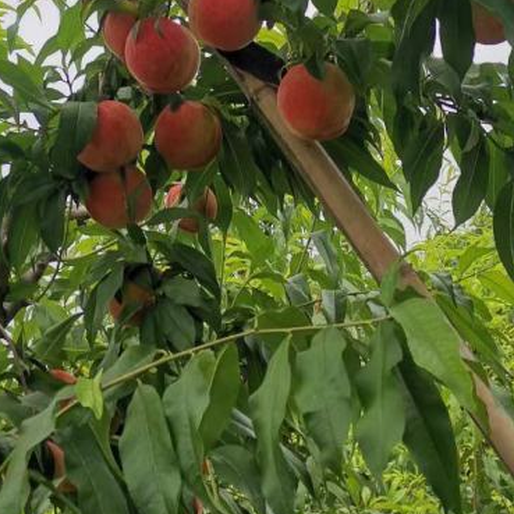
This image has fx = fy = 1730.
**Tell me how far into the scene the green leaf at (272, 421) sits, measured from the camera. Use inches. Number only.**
45.1

